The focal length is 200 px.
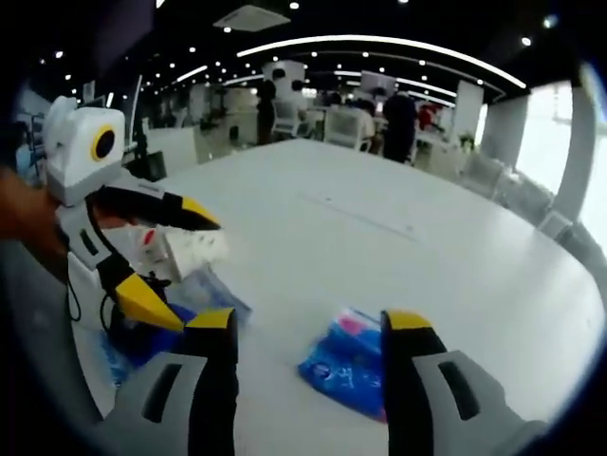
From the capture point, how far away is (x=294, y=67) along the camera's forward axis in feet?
13.424

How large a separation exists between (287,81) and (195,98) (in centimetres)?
279.6

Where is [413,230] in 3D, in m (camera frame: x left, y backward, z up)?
(-0.227, -0.392, -0.014)

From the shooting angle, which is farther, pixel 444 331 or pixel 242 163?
pixel 242 163

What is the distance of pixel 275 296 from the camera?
0.803 ft

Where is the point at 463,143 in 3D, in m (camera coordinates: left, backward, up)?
(-2.374, -2.205, 1.219)

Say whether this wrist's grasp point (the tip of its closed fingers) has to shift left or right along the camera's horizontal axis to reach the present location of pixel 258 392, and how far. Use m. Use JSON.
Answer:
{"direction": "left", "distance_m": 0.059}

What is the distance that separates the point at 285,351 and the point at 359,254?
19.8cm

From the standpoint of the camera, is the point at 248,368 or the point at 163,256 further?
the point at 163,256

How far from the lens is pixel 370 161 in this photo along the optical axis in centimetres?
81.2

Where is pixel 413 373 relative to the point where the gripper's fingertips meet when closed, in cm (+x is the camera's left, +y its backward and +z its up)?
(-2.5, 8.1, 0.4)

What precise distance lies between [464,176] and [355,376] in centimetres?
231.4

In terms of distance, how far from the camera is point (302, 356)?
18.0 cm

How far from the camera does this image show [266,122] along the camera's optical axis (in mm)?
3181

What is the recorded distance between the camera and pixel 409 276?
283mm

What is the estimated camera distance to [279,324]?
211 millimetres

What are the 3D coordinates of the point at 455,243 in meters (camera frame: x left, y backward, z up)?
(-0.332, -0.361, -0.044)

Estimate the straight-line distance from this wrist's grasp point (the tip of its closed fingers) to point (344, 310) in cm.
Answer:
12.3

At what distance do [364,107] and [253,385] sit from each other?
115.00 inches

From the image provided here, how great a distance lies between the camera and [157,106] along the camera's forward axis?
3269 millimetres

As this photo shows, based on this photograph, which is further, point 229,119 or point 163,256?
point 229,119

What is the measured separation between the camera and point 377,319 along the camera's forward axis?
22.2 cm

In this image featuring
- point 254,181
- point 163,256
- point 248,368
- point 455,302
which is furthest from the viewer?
point 254,181

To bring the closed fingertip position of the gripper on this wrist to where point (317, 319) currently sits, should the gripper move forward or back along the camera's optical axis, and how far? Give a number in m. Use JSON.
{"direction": "forward", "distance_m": 0.093}

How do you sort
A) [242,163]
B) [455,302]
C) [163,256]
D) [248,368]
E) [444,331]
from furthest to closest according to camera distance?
1. [242,163]
2. [163,256]
3. [455,302]
4. [444,331]
5. [248,368]

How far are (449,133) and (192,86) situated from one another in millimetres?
6653

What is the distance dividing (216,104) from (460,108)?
248.71 inches
